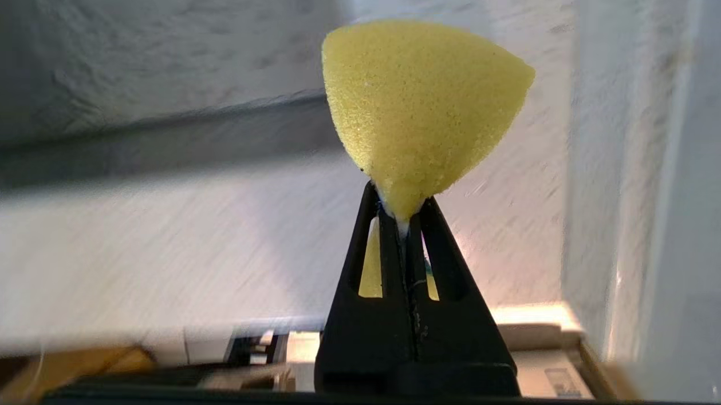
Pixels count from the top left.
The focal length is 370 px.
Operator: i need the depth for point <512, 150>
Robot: It's 20.2 centimetres away.
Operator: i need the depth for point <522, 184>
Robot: It's 20.7 centimetres away.
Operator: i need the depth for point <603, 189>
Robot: It's 17.7 centimetres away.
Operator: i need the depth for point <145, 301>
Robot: It's 25.3 centimetres away.
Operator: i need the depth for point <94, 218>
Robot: It's 23.4 centimetres away.
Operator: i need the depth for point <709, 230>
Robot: It's 13.8 centimetres away.
